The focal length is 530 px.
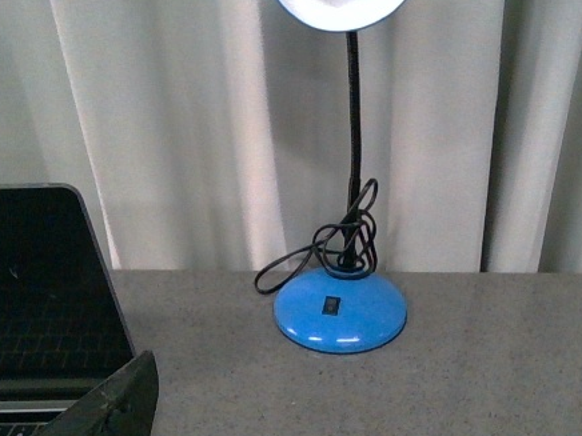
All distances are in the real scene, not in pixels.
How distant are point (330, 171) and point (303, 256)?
0.350ft

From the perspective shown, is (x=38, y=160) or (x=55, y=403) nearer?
(x=55, y=403)

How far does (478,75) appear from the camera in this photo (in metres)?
0.510

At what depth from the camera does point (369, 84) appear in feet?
1.770

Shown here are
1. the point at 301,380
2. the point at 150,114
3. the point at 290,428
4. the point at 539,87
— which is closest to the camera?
the point at 290,428

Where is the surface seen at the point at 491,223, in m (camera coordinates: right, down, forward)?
(0.234, 0.006, 0.605)

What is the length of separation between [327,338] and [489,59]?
1.005 ft

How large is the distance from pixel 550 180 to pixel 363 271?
22.6 cm

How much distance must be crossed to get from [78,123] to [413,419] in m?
0.470

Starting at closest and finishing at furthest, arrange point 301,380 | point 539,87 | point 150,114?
point 301,380 → point 539,87 → point 150,114

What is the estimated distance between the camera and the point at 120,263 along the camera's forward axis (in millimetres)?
652

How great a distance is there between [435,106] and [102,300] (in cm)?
35.9

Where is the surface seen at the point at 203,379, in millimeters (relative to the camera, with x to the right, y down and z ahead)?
(-79, 146, 477)

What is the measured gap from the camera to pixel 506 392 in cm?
44.7

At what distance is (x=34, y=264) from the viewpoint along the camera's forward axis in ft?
1.266

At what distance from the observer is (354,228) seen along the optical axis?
1.818ft

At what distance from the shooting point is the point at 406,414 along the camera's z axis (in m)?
0.429

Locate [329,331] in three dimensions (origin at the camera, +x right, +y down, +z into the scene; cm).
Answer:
(3.7, 10.9, 50.3)

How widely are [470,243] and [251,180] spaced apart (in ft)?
0.858

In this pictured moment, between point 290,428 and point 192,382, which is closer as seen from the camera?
point 290,428

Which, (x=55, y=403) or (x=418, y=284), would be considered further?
(x=418, y=284)

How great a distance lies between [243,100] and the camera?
54.5 centimetres

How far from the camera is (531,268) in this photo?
2.043 ft
